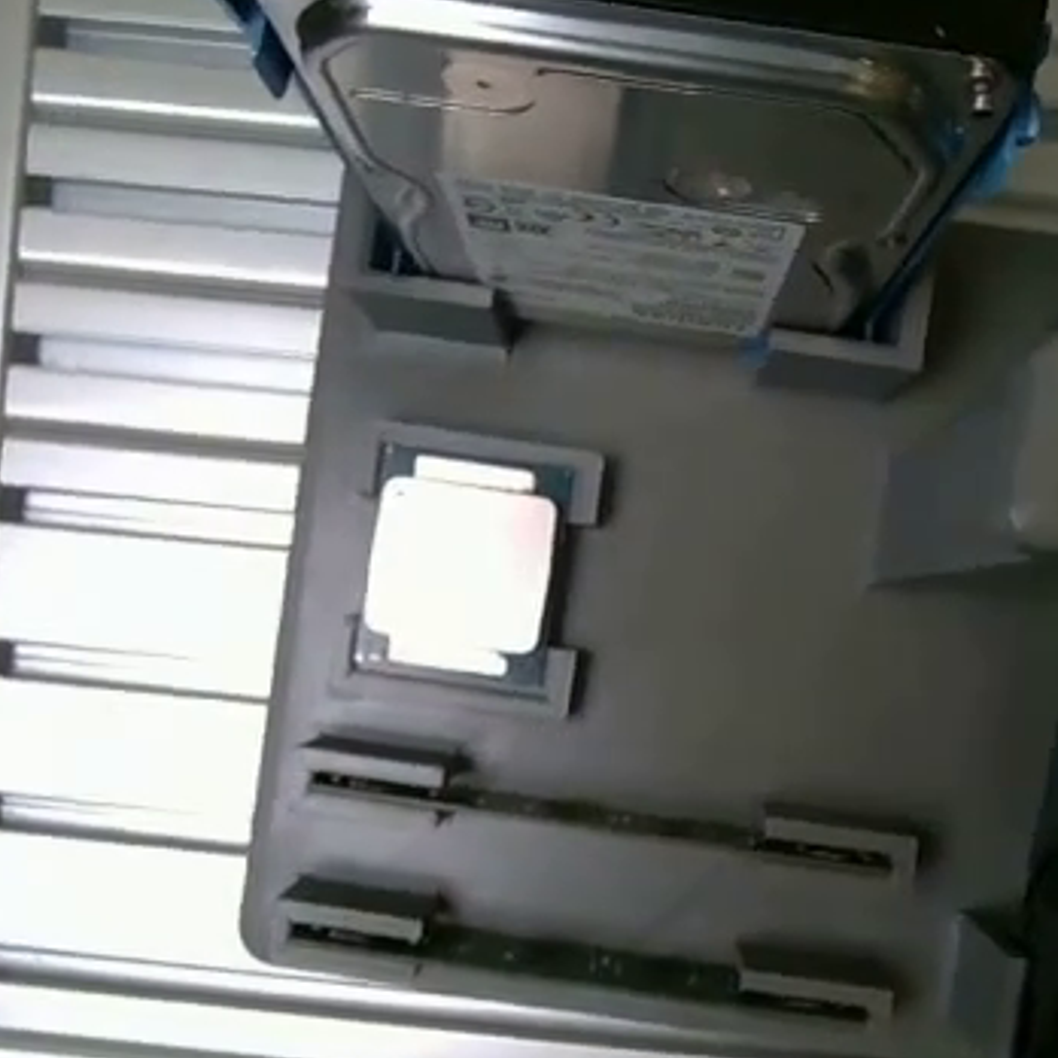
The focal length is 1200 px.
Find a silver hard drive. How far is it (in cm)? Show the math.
Position in the image: (703, 177)
Endpoints: (327, 125), (947, 212)
Size in pixels = √((947 - 327)² + (212 - 125)²) = 626 px
Actual size ≈ 9.9 cm
Distance from the camera = focal length · actual size / size in pixels = 1200 · 9.9 / 626 = 19.0 cm
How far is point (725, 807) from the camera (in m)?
0.30
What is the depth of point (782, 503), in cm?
29.4
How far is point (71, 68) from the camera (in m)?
0.30
